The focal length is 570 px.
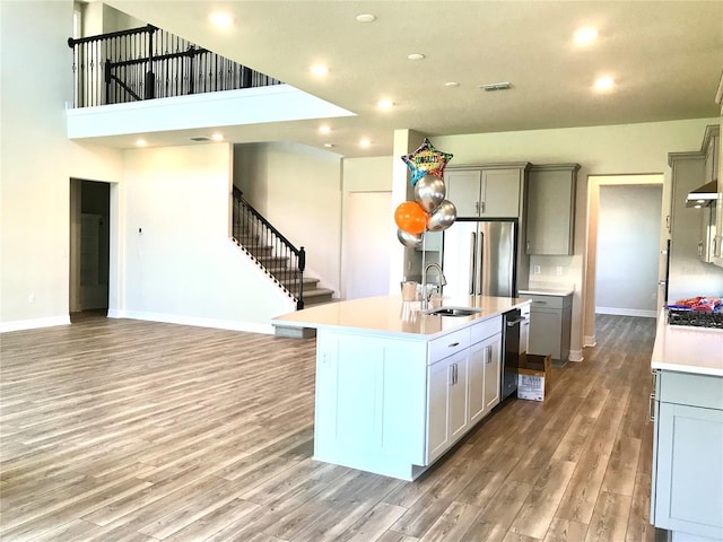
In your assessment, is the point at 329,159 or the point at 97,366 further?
the point at 329,159

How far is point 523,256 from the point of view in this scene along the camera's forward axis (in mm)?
7070

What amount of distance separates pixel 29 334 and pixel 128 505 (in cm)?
626

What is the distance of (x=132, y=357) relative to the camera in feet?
22.6

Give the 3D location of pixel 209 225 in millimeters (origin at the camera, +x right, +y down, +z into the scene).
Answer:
(-2466, -742, 9289)

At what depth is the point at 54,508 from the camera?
305cm

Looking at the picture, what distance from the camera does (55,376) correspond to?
5.88 m

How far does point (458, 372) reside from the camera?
3.89 m

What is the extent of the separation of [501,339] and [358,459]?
1.81 meters

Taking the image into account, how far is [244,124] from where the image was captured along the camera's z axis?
721cm

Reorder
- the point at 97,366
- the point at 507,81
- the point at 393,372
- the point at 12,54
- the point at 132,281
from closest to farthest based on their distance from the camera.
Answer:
1. the point at 393,372
2. the point at 507,81
3. the point at 97,366
4. the point at 12,54
5. the point at 132,281

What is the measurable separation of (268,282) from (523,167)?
4213 millimetres

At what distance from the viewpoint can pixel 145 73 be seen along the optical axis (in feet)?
33.6

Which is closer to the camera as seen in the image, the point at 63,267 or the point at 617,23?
the point at 617,23

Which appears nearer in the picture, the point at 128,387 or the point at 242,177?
the point at 128,387

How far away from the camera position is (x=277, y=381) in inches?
232

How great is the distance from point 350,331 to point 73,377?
12.2 ft

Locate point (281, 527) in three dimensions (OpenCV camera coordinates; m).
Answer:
(-0.40, 1.30, 2.89)

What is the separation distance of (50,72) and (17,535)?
325 inches

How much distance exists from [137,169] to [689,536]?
378 inches

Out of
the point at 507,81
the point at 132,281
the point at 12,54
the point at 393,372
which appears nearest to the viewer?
the point at 393,372

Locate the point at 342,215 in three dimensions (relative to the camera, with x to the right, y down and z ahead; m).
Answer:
(-0.33, -1.00, 10.24)

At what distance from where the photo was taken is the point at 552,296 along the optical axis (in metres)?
6.73
